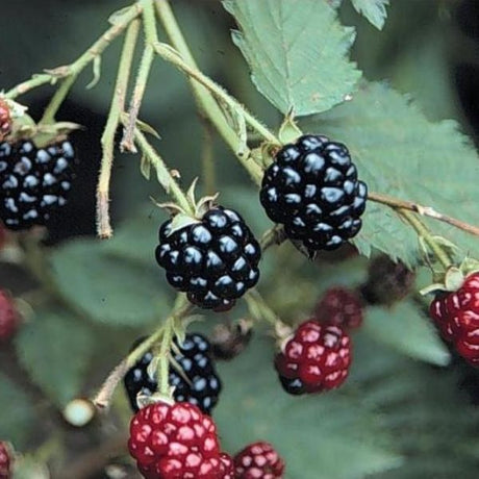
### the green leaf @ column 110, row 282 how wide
2.2 cm

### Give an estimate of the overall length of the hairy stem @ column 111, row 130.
3.9 cm

